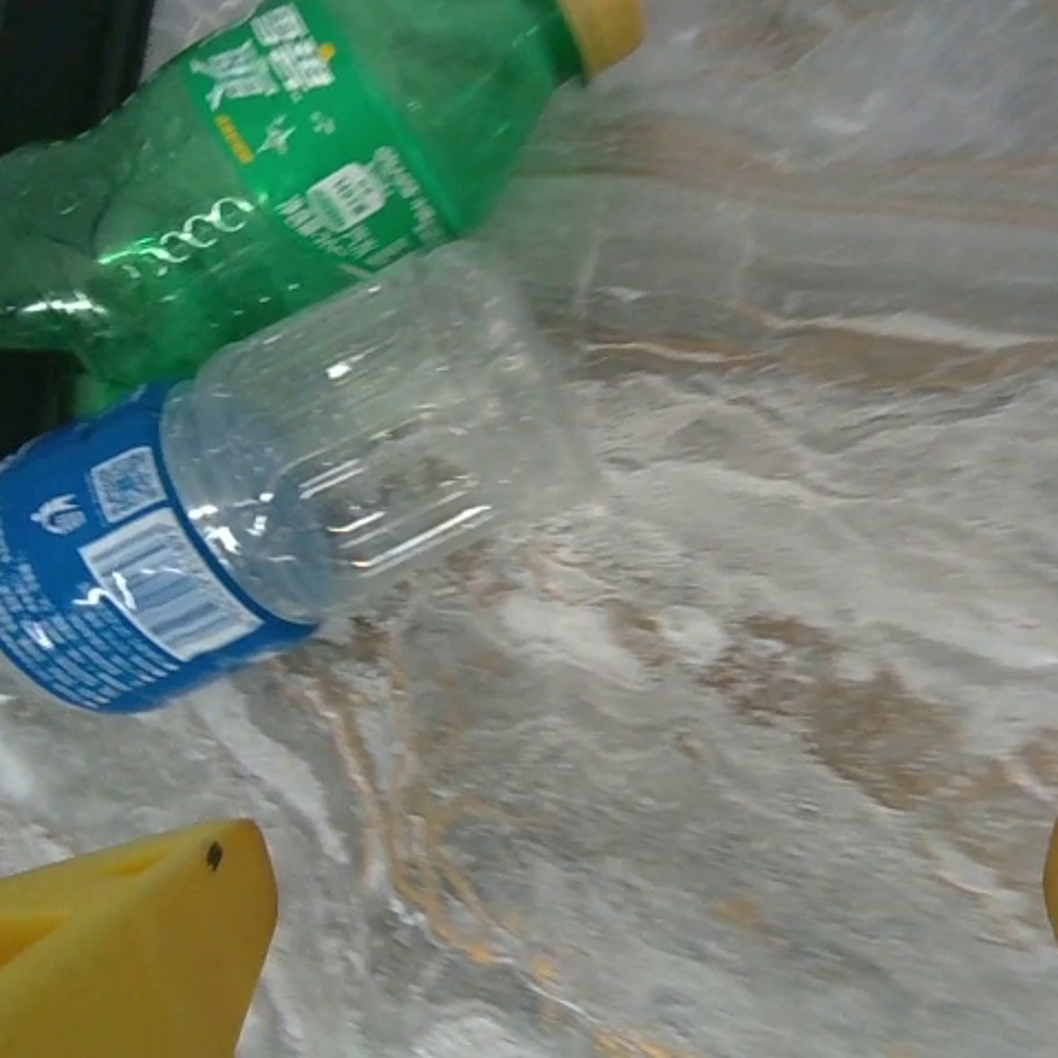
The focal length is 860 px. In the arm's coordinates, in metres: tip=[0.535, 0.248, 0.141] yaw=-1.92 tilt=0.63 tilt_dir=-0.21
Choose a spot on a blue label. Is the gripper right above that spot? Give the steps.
Blue label: at (124, 556)
Going straight down, the gripper lands at: (709, 766)
Error right in the image ~ -0.103 m
Error up in the image ~ 0.044 m
Image right, in the arm's axes = (cos(yaw), sin(yaw)) = (cos(-1.92), sin(-1.92)) = (-0.342, -0.940)
Image up, in the arm's axes = (-sin(yaw), cos(yaw)) = (0.940, -0.342)
Move = error right * image right + error up * image up = -0.103 * (-0.342, -0.940) + 0.044 * (0.940, -0.342) = (0.077, 0.082) m
Goal = tip + move = (0.535, 0.248) + (0.077, 0.082) = (0.612, 0.330) m
Distance to move = sqrt(0.077**2 + 0.082**2) = 0.112 m
Lined up (within 0.02 m)? 0.112 >= 0.02, so no
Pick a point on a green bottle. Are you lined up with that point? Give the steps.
Green bottle: at (274, 177)
Going straight down, the gripper lands at: (709, 766)
Error right in the image ~ -0.081 m
Error up in the image ~ 0.122 m
Image right, in the arm's axes = (cos(yaw), sin(yaw)) = (cos(-1.92), sin(-1.92)) = (-0.342, -0.940)
Image up, in the arm's axes = (-sin(yaw), cos(yaw)) = (0.940, -0.342)
Move = error right * image right + error up * image up = -0.081 * (-0.342, -0.940) + 0.122 * (0.940, -0.342) = (0.142, 0.034) m
Goal = tip + move = (0.535, 0.248) + (0.142, 0.034) = (0.677, 0.282) m
Distance to move = sqrt(0.142**2 + 0.034**2) = 0.146 m
Lined up (within 0.02 m)? 0.146 >= 0.02, so no
